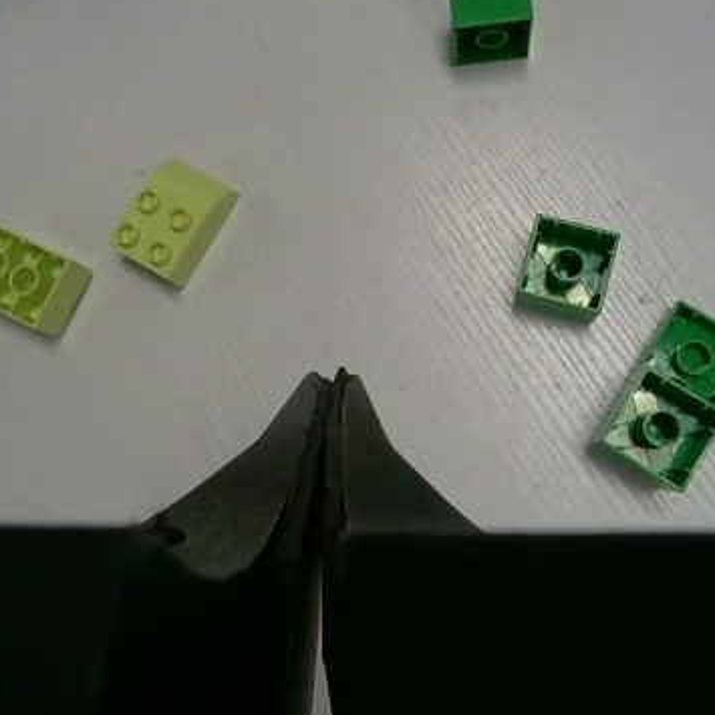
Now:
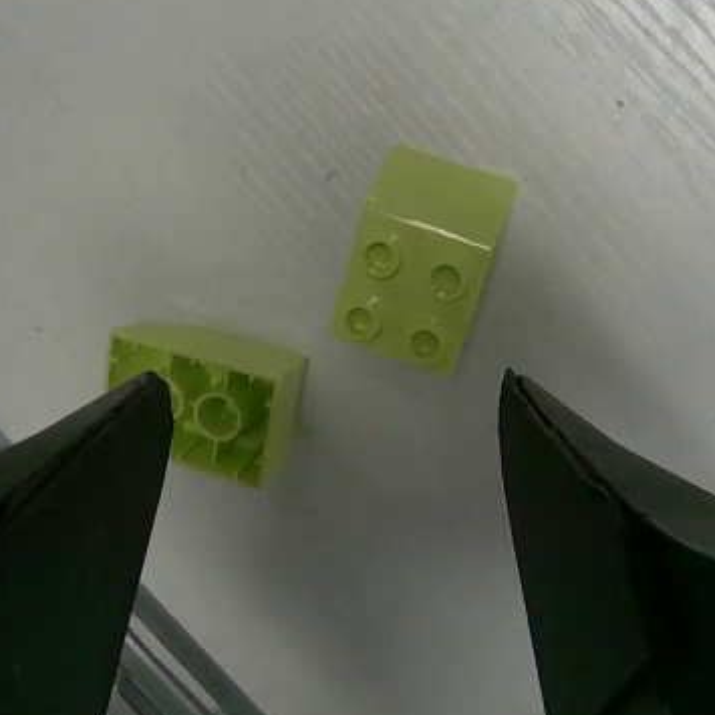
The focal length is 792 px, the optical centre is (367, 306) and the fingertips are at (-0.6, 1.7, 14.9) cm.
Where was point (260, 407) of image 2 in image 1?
[50, 275]
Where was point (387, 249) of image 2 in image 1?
[152, 196]
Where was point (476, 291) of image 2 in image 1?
[195, 227]
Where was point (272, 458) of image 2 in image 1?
[48, 315]
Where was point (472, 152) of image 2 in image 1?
[222, 176]
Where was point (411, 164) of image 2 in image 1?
[183, 167]
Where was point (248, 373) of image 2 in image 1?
[52, 250]
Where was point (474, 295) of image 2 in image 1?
[193, 229]
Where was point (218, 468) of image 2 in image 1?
[13, 311]
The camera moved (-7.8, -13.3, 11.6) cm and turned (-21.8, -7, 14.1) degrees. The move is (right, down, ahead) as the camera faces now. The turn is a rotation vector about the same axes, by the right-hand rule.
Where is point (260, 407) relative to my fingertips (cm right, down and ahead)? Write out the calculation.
Match in image 1: (50, 275)
Lens distortion: small
With the camera's turn undone = (50, 275) rotated by (21.8, 7, -14.1) degrees = (104, 37)
Shift in y = 37 - 407 = -370 px
Pixels from centre = 37 - 306 = -269 px
Depth = (focal length · move down - pixels from centre · move ahead) / shift = (792 · (-13.3) - (-269) · 11.6) / (-370) = (-10533.6 - (-3120.4)) / (-370) = -7413.2 / (-370) = 20.0 cm
Right of the camera = (x - centre x) · depth / focal length = (260 - 367) · 20.0 / 792 = -2.7 cm
Down from the camera = (y - centre y) · depth / focal length = (407 - 306) · 20.0 / 792 = 2.6 cm
Offset = (right, down, depth) - fingertips = (-2.7, 2.6, 20.0) - (-0.6, 1.7, 14.9) = (-2.1, 0.9, 5.1) cm
Would the fingertips close on that exact spot? no
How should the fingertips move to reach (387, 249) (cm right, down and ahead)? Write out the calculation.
Match in image 1: (152, 196)
Lens distortion: small
With the camera's turn undone = (152, 196) rotated by (21.8, 7, -14.1) degrees = (172, -81)
Shift in y = -81 - 249 = -330 px
Pixels from centre = -81 - 306 = -387 px
Depth = (focal length · move down - pixels from centre · move ahead) / shift = (792 · (-13.3) - (-387) · 11.6) / (-330) = (-10533.6 - (-4489.2)) / (-330) = -6044.4 / (-330) = 18.3 cm
Right of the camera = (x - centre x) · depth / focal length = (387 - 367) · 18.3 / 792 = 0.5 cm
Down from the camera = (y - centre y) · depth / focal length = (249 - 306) · 18.3 / 792 = -1.3 cm
Offset = (right, down, depth) - fingertips = (0.5, -1.3, 18.3) - (-0.6, 1.7, 14.9) = (1.1, -3.0, 3.4) cm
Would the fingertips close on that exact spot? no
